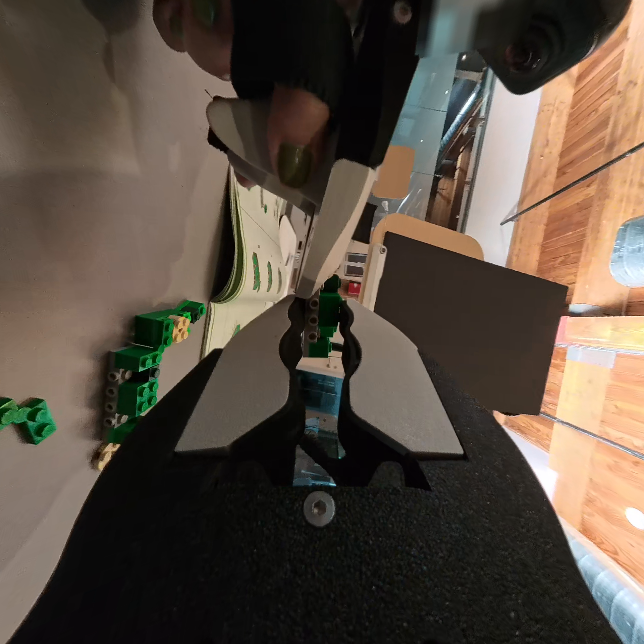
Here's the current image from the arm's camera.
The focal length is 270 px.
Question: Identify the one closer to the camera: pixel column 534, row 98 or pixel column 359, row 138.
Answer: Pixel column 359, row 138

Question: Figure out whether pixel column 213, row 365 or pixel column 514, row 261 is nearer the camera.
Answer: Pixel column 213, row 365

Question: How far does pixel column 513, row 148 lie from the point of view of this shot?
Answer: 12.5ft

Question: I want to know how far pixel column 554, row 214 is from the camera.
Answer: 11.8ft

